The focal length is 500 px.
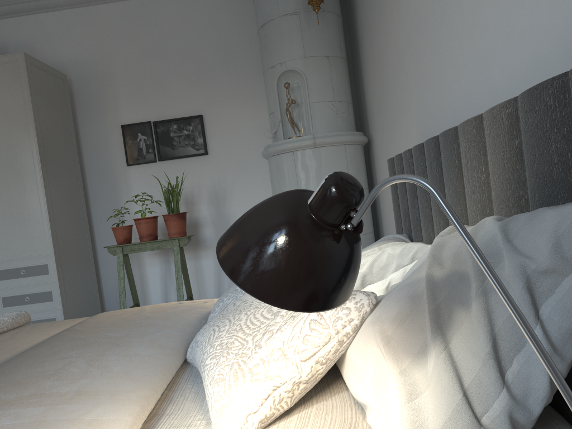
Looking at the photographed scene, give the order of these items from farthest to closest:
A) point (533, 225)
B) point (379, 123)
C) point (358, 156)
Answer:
point (358, 156) > point (379, 123) > point (533, 225)

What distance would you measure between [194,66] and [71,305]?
83.2 inches

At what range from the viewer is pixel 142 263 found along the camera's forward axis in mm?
4174

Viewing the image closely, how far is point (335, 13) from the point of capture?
344cm

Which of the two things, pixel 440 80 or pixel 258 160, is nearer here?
pixel 440 80

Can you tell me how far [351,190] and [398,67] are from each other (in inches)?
86.3

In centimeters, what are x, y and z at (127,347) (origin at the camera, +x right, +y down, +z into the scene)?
(-40, 31, 125)

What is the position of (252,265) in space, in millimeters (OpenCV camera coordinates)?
(-32, 40, 476)

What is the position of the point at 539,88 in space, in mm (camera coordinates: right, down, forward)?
(402, -214, 786)

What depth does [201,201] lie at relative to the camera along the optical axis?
13.6 feet

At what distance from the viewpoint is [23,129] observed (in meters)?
3.41

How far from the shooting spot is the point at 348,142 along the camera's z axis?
335 cm

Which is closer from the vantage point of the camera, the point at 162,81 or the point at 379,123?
the point at 379,123

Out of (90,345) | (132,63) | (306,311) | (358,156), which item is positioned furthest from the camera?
(132,63)

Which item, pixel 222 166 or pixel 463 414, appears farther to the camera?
pixel 222 166

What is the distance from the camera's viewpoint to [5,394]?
40.1 inches

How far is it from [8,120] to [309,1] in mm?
2197

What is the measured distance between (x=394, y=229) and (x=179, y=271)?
5.12ft

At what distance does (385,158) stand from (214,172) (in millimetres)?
1563

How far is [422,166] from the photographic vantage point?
1595 millimetres

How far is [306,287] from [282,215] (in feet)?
0.24

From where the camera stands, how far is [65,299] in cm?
351

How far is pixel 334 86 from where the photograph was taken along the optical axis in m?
3.40
